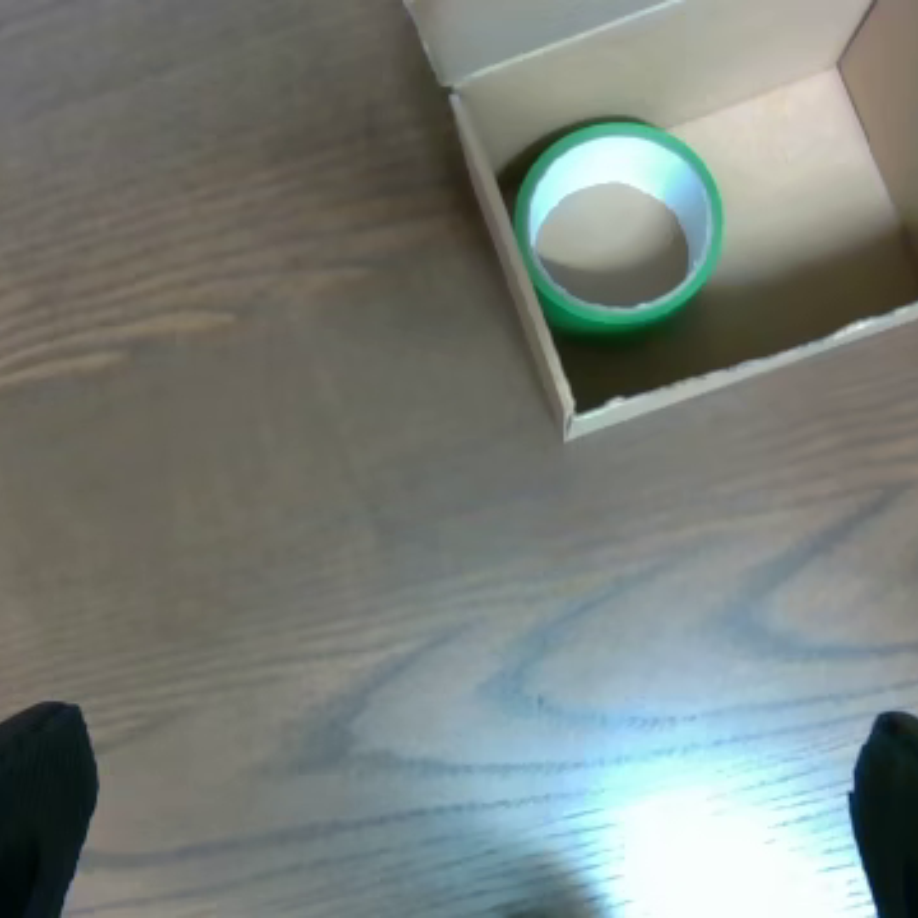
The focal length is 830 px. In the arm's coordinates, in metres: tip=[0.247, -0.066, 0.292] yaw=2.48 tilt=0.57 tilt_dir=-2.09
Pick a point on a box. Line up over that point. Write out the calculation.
Box: pixel (837, 100)
Going straight down, the gripper lands at: (520, 599)
Offset right in the picture ≈ 0.154 m
Offset up in the picture ≈ 0.242 m
Picture right, in the arm's axes = (cos(yaw), sin(yaw)) = (cos(2.48), sin(2.48)) = (-0.789, 0.614)
Picture up, in the arm's axes = (-sin(yaw), cos(yaw)) = (-0.614, -0.789)
Move = offset right * picture right + offset up * picture up = 0.154 * (-0.789, 0.614) + 0.242 * (-0.614, -0.789) = (-0.270, -0.096) m
New position = tip + move = (0.247, -0.066) + (-0.270, -0.096) = (-0.023, -0.162) m
Distance to move = sqrt((-0.270)^2 + (-0.096)^2) = 0.287 m
Lined up before moving (within 0.02 m)? 0.287 >= 0.02, so no
